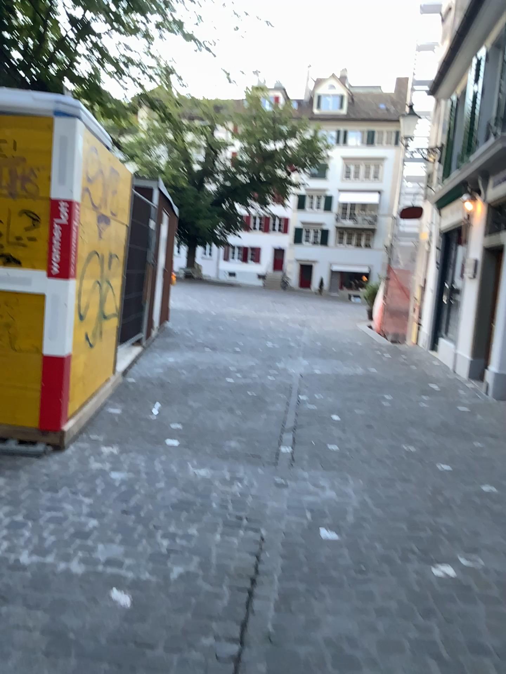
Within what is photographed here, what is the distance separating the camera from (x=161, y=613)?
209 cm

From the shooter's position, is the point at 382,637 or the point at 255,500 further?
the point at 255,500

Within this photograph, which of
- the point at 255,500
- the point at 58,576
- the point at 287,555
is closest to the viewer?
the point at 58,576

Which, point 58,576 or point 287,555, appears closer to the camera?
point 58,576

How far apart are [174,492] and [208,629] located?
128cm

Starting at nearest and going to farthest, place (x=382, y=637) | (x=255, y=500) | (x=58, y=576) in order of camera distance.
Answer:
(x=382, y=637) < (x=58, y=576) < (x=255, y=500)

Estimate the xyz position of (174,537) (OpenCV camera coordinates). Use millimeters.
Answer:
(-376, 1000, 2703)

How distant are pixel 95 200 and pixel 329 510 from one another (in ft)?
9.93

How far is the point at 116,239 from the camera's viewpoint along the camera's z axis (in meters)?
4.73

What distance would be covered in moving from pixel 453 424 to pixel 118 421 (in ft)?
9.39

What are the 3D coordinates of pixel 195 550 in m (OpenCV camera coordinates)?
(-0.26, 1.02, 2.59)

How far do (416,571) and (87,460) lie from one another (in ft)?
7.09

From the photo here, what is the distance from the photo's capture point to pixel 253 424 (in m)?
4.94

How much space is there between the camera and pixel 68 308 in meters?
3.79

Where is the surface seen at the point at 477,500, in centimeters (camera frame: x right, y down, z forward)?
(130, 99, 324)

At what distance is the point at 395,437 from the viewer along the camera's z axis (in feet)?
14.4

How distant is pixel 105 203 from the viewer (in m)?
4.55

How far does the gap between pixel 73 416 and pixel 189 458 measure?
920 mm

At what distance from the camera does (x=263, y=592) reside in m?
2.28

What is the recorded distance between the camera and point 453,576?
2482 millimetres

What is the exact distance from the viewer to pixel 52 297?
144 inches

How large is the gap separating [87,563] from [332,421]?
2.82 m
